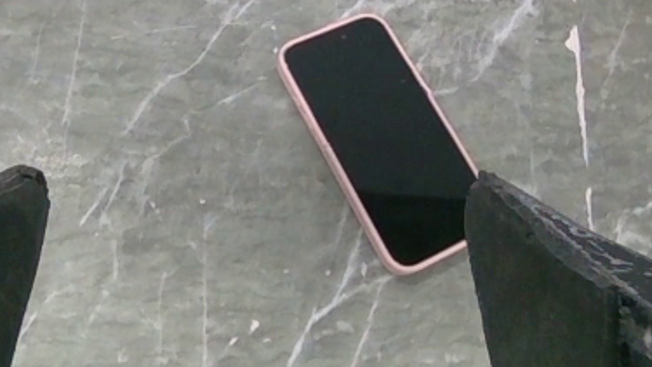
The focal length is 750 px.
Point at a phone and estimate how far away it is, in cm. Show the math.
Location: (385, 136)
Endpoints: (326, 27), (450, 255)
Size in pixels = sqrt((450 - 326)^2 + (255 - 27)^2) = 260 px
Actual size: about 15.1 cm
Depth = focal length * actual size / size in pixels = 750 * 15.1 / 260 = 43.6 cm
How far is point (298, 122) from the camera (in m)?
0.442
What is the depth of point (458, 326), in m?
0.406
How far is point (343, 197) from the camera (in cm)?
42.7
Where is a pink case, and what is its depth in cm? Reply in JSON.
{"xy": [395, 266], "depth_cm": 40.5}
